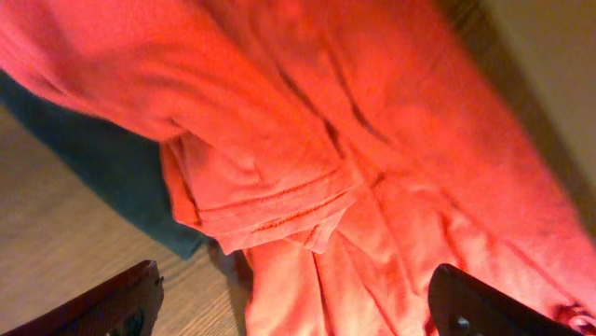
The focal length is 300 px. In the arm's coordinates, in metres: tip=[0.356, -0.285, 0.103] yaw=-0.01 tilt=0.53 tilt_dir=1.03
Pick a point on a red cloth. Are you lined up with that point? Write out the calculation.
Red cloth: at (355, 168)
Spot straight below the gripper: (253, 228)
Error right in the picture ≈ 0.072 m
Error up in the picture ≈ 0.037 m
Picture right, in the arm's axes = (cos(yaw), sin(yaw)) = (cos(-0.01), sin(-0.01)) = (1.000, -0.010)
Picture up, in the arm's axes = (-sin(yaw), cos(yaw)) = (0.010, 1.000)
Move = error right × picture right + error up × picture up = 0.072 × (1.000, -0.010) + 0.037 × (0.010, 1.000) = (0.072, 0.036) m
Target = tip + move = (0.356, -0.285) + (0.072, 0.036) = (0.428, -0.249) m
Distance to move = √(0.072² + 0.036²) = 0.080 m
Lined up (within 0.02 m)? 0.080 ≥ 0.02, so no
